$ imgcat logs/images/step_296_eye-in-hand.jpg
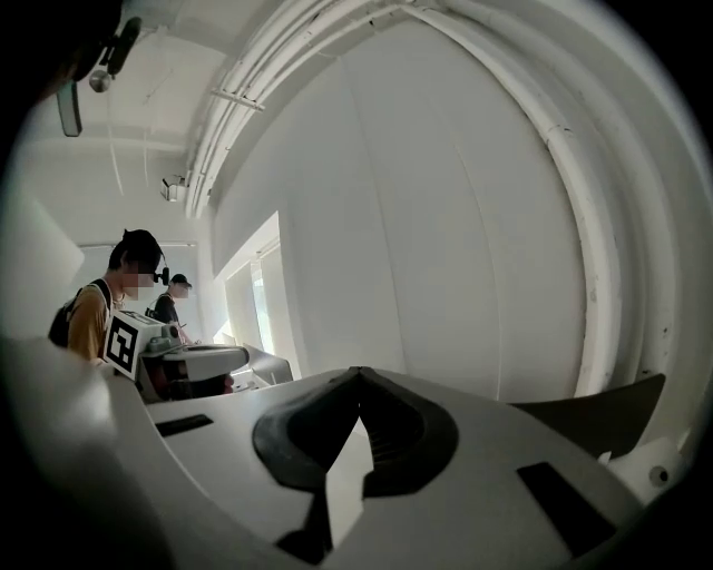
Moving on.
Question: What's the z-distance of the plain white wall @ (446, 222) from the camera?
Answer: ~39.2 cm.

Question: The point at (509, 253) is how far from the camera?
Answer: ~31.4 cm.

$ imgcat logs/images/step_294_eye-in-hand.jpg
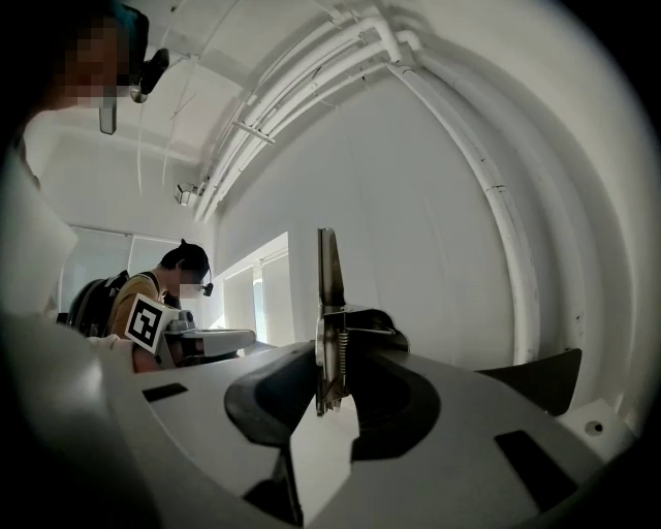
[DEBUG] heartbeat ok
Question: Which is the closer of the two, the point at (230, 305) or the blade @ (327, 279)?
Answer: The blade @ (327, 279).

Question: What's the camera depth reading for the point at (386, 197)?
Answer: ~54.4 cm.

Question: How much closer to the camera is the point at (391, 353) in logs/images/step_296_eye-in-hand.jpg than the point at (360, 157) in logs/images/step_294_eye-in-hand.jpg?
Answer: 11.2 cm.

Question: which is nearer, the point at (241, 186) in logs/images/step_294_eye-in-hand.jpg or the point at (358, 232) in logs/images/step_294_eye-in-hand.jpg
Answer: The point at (358, 232) in logs/images/step_294_eye-in-hand.jpg.

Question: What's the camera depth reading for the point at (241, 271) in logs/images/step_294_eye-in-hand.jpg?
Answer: ~137.1 cm.

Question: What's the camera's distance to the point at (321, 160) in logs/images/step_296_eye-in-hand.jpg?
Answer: ~61.1 cm.

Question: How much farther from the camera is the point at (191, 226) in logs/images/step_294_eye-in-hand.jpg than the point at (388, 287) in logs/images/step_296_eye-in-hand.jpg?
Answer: 117.6 cm.

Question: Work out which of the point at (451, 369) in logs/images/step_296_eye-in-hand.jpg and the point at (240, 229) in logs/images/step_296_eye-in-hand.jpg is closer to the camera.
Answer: The point at (451, 369) in logs/images/step_296_eye-in-hand.jpg.

